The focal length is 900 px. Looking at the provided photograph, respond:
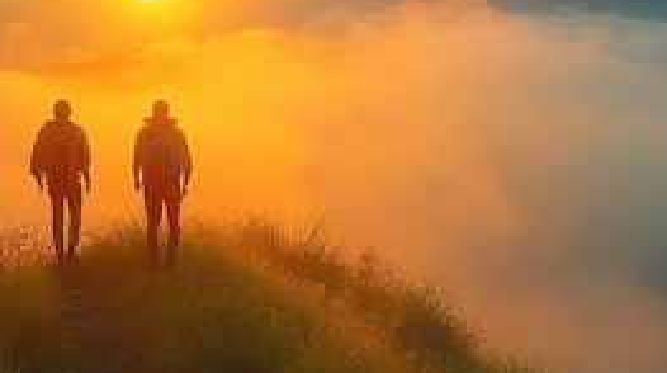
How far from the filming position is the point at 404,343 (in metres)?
14.2

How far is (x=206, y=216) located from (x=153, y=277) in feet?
18.9

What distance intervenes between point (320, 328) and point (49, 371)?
296cm

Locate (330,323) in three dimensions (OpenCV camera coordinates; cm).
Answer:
(-4, 162, 1072)

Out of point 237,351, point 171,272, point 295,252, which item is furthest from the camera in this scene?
point 295,252

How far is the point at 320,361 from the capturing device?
27.6 ft

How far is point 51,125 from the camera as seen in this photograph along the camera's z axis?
16.1m

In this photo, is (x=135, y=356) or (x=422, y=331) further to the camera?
(x=422, y=331)

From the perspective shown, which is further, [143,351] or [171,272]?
[171,272]

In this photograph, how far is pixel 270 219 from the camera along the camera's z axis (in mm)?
19315

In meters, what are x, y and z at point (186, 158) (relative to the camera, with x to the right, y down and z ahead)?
(-2.62, -0.48, 15.83)

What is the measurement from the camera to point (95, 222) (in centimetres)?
1909

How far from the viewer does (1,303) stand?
10.3 metres

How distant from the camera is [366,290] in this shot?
15.8m

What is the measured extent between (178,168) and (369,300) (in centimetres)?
394

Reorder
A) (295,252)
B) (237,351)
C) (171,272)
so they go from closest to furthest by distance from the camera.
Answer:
(237,351) → (171,272) → (295,252)

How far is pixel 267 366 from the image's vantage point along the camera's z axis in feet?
30.7

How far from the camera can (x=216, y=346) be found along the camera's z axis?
9877 millimetres

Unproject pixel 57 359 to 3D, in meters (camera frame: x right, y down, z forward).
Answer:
(-3.02, 1.89, 9.83)

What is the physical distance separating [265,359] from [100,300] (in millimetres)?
4587

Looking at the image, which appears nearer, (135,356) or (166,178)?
(135,356)

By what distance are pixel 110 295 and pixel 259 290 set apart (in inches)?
114

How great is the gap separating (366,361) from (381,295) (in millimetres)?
7011
